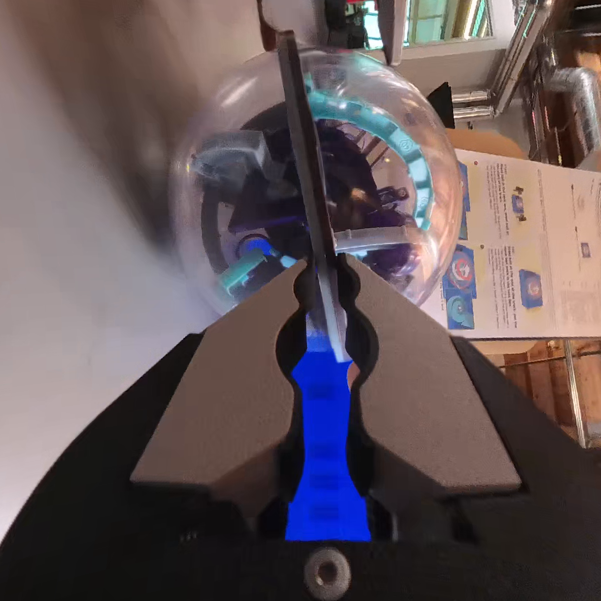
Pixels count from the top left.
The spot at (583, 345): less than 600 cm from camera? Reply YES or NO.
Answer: YES
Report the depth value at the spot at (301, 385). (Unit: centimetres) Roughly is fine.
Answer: 33 cm
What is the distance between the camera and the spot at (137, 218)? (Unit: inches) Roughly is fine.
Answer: 8 in
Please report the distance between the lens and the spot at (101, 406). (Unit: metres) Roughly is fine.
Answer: 0.16 m
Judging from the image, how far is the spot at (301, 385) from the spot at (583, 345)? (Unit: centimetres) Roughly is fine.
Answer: 500 cm
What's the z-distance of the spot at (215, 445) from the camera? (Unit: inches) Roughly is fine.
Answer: 3 in
